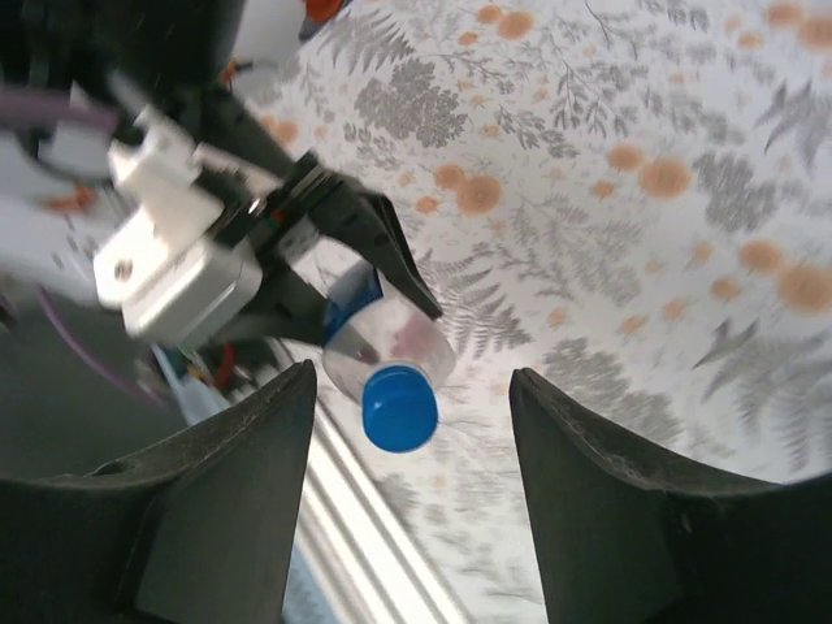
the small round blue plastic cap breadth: 29 mm.
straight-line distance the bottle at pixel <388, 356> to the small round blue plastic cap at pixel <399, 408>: 32 mm.
